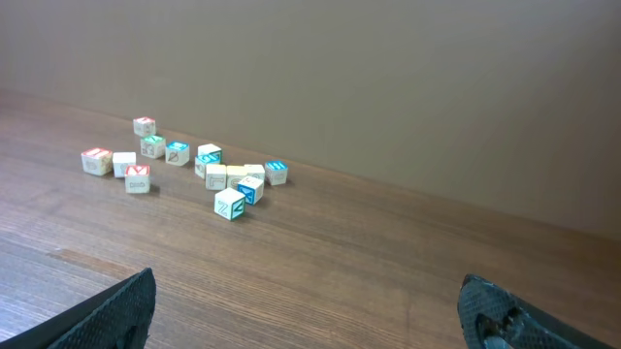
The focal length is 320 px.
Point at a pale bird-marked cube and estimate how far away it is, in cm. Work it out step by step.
Position in the image: (98, 155)
Opposite edges: (97, 147), (97, 174)
Apparent size = 174 - 147 = 27 px
True size ≈ 4.2 cm
Depth = focal length · true size / apparent size = 320 · 4.2 / 27 = 49.8 cm
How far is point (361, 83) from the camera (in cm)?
57.2
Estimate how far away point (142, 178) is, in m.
0.444
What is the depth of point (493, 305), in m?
0.078
